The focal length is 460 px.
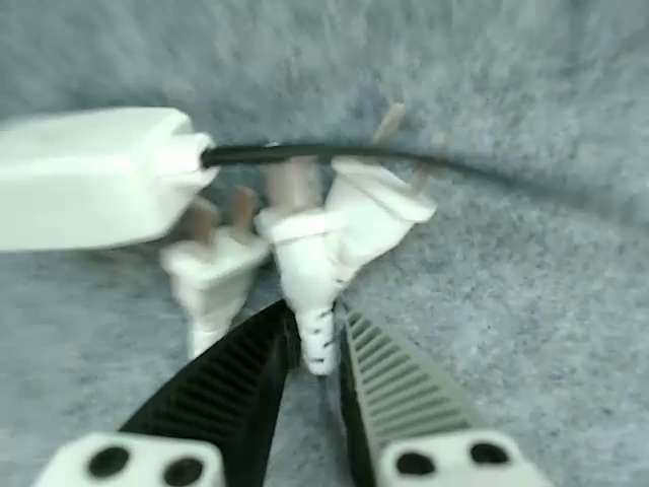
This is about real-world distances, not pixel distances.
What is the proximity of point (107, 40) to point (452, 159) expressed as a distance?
3.32 inches

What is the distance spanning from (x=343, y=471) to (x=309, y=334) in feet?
0.199

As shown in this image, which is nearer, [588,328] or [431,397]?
[431,397]

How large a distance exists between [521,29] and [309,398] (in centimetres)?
11.1

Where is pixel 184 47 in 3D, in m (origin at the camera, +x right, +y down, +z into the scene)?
(-0.032, -0.045, 0.105)

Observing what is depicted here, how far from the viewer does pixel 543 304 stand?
0.388 feet

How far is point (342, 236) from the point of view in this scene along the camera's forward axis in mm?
105

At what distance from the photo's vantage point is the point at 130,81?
4.29 inches

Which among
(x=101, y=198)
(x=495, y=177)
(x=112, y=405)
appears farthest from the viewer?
(x=112, y=405)

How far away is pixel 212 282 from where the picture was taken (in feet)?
0.367

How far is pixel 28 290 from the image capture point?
13.6 cm

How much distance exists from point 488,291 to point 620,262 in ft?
0.103

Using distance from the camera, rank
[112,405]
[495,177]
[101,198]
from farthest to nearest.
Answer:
[112,405]
[495,177]
[101,198]

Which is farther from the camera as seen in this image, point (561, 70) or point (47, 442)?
point (47, 442)

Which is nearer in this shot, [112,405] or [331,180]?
[331,180]

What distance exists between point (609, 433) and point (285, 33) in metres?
0.138

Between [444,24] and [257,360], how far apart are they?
8.3cm

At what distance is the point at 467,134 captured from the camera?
0.105 metres

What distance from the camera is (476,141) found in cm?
10.5

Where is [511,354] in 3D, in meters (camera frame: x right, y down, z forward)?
(0.051, 0.030, 0.125)

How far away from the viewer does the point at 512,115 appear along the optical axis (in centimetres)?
10.2

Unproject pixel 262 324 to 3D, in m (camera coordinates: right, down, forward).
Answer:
(-0.016, 0.020, 0.115)

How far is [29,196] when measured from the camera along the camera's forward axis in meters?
0.088
